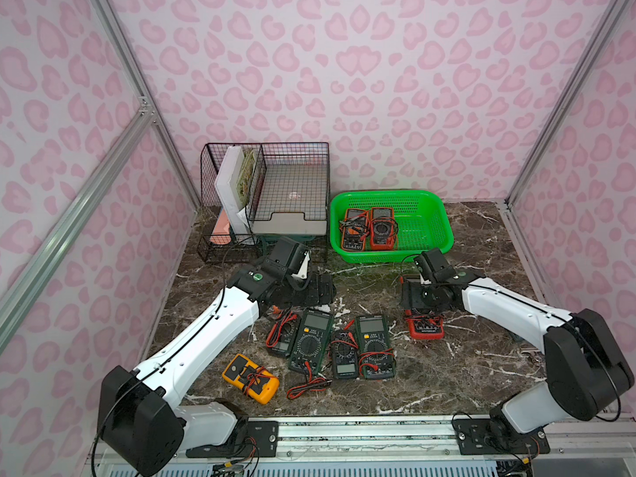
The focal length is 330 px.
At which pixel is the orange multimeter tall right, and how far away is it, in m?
(355, 224), 1.098 m
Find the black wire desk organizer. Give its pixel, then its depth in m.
(246, 191), 1.000 m
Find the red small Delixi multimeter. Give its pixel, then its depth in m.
(382, 220), 1.096 m
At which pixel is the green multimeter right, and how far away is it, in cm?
(377, 359), 83.2 cm
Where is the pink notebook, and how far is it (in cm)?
(222, 234), 104.8 cm
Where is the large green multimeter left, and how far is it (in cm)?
(311, 343), 87.0 cm
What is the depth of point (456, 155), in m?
1.123
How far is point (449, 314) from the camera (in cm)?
94.6
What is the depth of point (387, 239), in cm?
103.5
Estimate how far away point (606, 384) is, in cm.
42.3
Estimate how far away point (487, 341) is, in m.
0.896
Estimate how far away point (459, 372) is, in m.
0.845
